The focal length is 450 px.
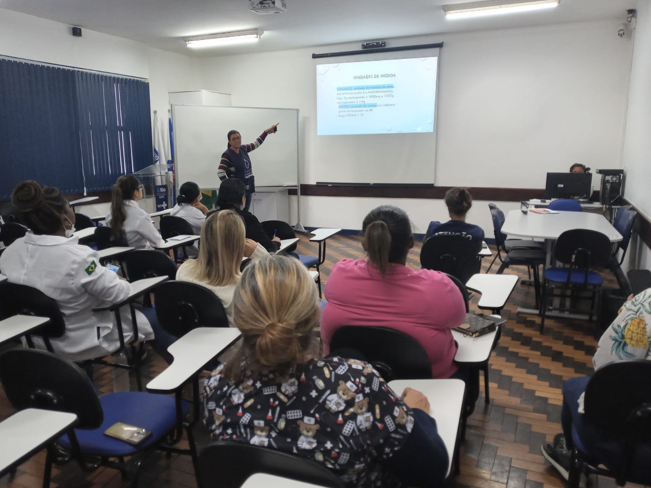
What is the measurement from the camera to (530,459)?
6.51 ft

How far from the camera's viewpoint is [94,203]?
6.03 meters

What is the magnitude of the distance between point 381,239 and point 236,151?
15.5 ft

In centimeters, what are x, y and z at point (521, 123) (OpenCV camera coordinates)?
(261, -160, 597)

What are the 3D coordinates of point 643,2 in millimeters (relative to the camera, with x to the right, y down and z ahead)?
(3233, -2456, 4568)

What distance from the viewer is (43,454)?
6.74 ft

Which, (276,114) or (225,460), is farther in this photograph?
(276,114)

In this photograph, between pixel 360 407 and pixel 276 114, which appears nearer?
pixel 360 407

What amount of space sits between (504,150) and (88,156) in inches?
218

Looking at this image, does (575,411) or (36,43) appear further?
(36,43)

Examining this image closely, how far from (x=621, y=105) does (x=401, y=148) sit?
2.76 m

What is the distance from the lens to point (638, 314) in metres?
1.39

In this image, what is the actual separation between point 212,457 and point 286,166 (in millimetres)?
6436

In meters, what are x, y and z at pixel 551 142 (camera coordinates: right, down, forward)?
(2.96, -1.33, 5.88)

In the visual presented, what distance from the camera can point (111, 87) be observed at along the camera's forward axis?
614 centimetres

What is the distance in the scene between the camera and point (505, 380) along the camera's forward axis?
269 cm

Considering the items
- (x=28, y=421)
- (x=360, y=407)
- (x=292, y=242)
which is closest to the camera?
(x=360, y=407)

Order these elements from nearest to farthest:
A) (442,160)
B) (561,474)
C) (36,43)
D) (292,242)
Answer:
1. (561,474)
2. (292,242)
3. (36,43)
4. (442,160)

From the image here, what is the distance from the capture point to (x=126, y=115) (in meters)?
6.39

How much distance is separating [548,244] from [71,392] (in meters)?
3.36

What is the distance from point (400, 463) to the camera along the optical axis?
100 centimetres

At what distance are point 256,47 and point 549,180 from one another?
4618mm

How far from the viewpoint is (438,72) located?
624 cm
